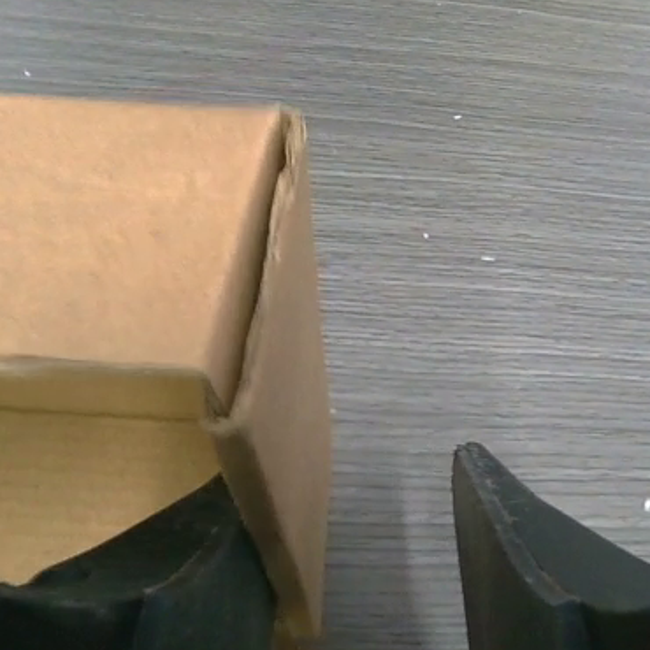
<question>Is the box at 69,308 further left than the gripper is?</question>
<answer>Yes.</answer>
